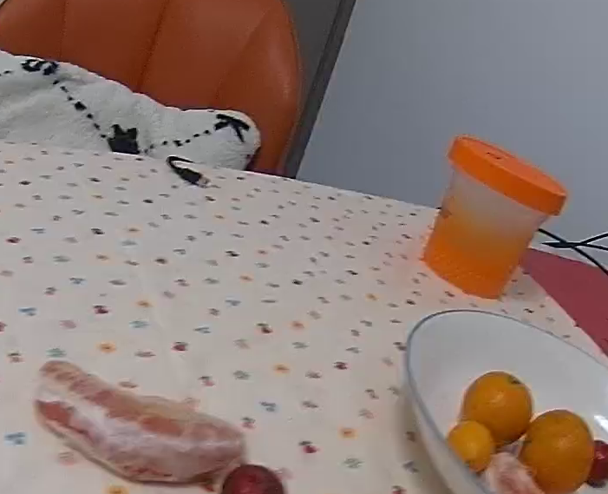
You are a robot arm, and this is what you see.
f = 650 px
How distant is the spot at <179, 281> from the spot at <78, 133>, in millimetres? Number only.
518
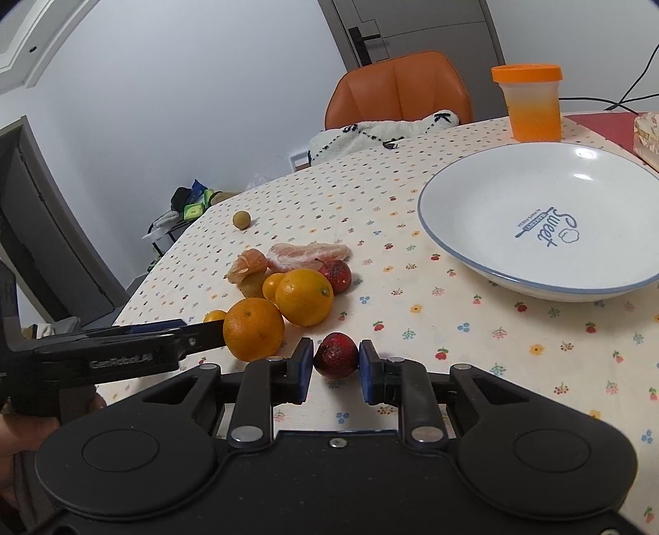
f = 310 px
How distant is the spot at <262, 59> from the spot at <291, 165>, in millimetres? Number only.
675
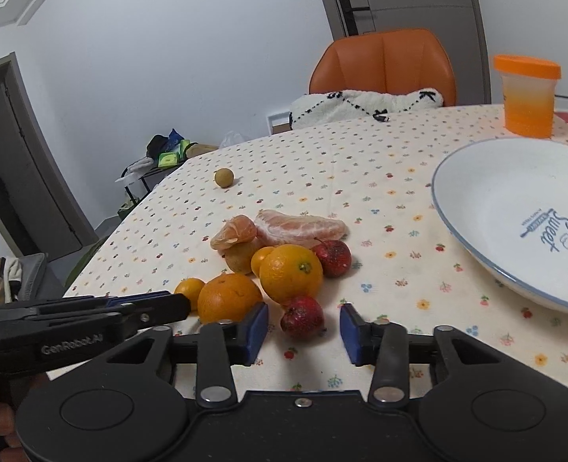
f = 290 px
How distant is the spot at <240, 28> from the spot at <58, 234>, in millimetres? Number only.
2525
